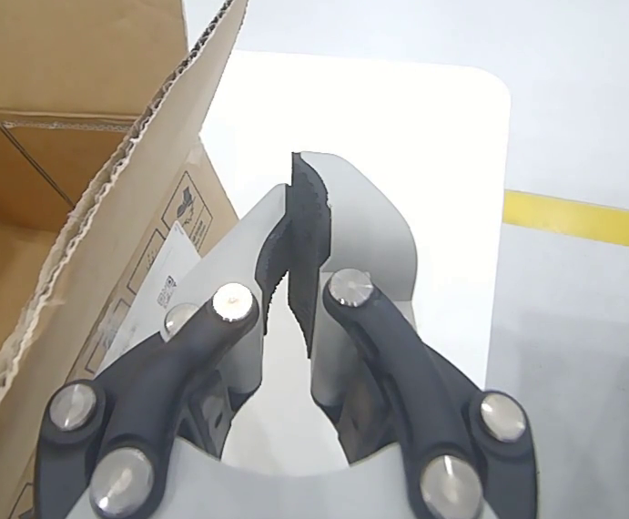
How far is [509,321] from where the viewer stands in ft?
3.12

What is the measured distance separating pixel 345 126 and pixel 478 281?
204 millimetres

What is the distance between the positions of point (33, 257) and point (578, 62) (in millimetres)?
1517

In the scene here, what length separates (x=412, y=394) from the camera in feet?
0.24

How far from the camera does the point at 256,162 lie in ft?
1.42

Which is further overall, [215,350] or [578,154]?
[578,154]

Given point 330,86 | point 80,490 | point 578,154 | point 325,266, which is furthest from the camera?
point 578,154

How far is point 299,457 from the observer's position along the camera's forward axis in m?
0.30

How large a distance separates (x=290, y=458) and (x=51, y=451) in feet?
0.84

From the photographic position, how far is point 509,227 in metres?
1.05

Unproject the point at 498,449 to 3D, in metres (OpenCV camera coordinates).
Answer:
(0.027, 0.028, 0.070)

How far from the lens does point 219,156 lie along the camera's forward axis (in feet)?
1.46

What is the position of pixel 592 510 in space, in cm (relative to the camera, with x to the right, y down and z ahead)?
(47.0, 42.8, 79.5)

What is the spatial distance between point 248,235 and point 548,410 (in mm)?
935

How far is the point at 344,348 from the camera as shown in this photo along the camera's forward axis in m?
0.09

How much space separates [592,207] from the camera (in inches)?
41.23

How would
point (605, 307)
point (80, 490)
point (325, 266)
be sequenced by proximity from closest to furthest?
point (80, 490) → point (325, 266) → point (605, 307)

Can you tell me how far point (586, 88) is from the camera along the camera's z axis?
1.22 meters

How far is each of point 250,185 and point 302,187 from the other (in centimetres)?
31.9

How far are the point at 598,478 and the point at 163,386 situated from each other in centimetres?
97.3

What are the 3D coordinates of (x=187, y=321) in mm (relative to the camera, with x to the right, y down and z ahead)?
(-26, 12, 87)

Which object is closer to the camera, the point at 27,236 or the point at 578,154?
the point at 27,236
